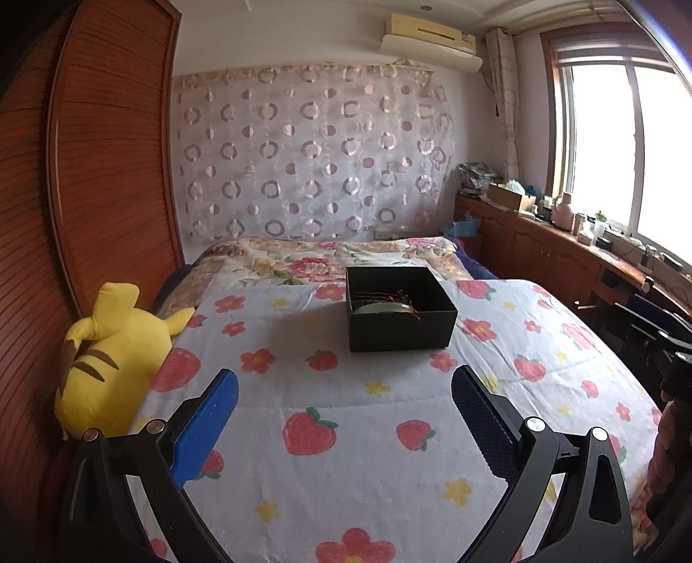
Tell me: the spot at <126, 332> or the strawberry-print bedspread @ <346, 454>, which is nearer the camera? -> the strawberry-print bedspread @ <346, 454>
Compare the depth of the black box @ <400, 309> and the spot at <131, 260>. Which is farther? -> the spot at <131, 260>
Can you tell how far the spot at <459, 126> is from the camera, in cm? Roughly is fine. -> 182 centimeters
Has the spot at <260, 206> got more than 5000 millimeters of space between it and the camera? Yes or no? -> no
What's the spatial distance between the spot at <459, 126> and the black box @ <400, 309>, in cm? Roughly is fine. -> 232 centimeters
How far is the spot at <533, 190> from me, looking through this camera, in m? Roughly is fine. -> 1.58 meters
